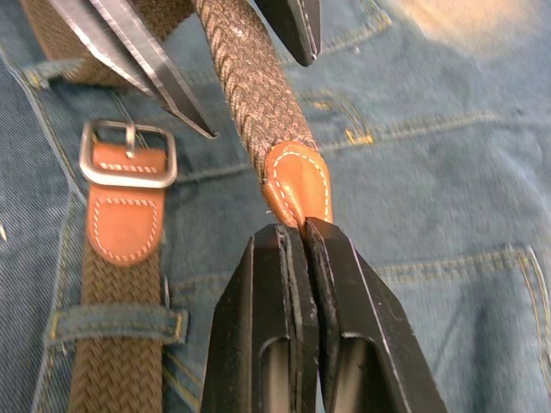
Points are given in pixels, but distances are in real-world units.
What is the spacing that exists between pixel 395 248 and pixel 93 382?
0.457 ft

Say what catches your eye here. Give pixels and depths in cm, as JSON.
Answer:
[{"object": "buckle", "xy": [126, 153], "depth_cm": 14.0}]

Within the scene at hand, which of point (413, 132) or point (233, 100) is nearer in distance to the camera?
point (233, 100)

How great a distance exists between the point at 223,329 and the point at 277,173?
0.046 meters

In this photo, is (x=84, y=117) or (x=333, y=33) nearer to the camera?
(x=84, y=117)

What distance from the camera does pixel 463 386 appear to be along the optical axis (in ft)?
0.495

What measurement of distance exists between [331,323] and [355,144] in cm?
14.8

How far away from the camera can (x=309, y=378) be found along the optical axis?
6.3cm

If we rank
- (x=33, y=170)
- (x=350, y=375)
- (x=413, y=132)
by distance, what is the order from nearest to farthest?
(x=350, y=375)
(x=33, y=170)
(x=413, y=132)

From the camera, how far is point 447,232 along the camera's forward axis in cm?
17.7

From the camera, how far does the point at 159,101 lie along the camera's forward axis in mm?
101

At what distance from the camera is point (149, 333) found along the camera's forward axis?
0.119 metres

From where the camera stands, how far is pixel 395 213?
17.8cm

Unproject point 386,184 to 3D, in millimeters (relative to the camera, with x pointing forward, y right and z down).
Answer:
(185, 60, -11)

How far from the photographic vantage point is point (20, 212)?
133mm

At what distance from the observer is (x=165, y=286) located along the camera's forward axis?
13.5 centimetres

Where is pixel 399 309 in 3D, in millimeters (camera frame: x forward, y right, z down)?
(66, 24, 21)

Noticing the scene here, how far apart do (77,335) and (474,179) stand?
20.9cm
